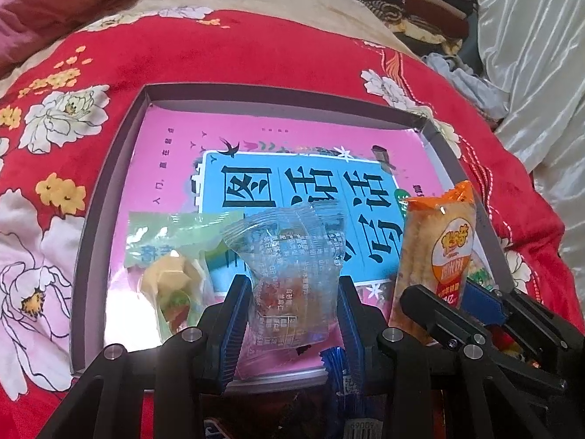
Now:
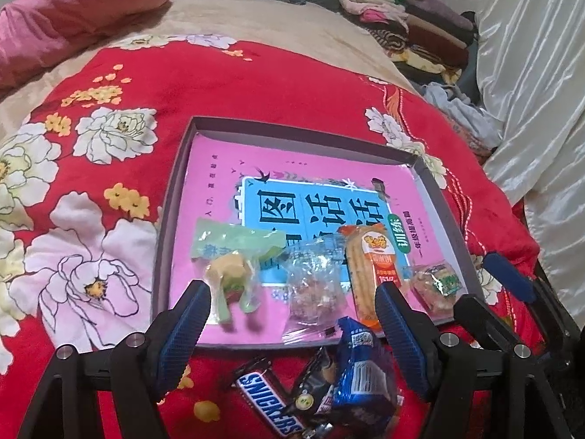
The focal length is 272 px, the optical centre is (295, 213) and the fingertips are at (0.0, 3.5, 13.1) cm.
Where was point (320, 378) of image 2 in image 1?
[299, 433]
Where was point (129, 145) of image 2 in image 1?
[72, 128]
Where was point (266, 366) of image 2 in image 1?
[223, 412]
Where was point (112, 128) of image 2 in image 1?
[58, 112]
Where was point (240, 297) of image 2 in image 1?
[187, 314]
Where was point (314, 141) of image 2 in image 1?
[297, 104]
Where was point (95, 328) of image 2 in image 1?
[25, 352]
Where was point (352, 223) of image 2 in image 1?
[347, 202]
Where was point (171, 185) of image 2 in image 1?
[105, 169]
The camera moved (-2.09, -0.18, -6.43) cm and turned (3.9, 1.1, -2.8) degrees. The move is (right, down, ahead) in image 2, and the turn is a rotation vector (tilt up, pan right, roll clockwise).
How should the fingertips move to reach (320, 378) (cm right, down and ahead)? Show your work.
Same point in image 1: (299, 433)
Lens distortion: too large to triangulate
Depth by eye ≈ 14.7 cm
Right of the camera ≈ 1.6 cm
Down from the camera ≈ 10.3 cm
Offset = (right, down, depth) − fingertips = (1.6, 10.3, 14.7) − (0.0, 3.5, 13.1) = (1.6, 6.8, 1.6) cm
If I closed now, would that point be between the fingertips? no
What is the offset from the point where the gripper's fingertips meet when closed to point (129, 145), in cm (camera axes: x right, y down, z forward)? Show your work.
Same point in image 1: (72, 128)
Lens distortion: too large to triangulate
Depth by eye ≈ 22.9 cm
Right of the camera ≈ -16.6 cm
Down from the camera ≈ -6.8 cm
Offset = (right, down, depth) − fingertips = (-16.6, -6.8, 22.9) − (0.0, 3.5, 13.1) = (-16.6, -10.3, 9.8) cm
If I closed now, would that point be between the fingertips? no
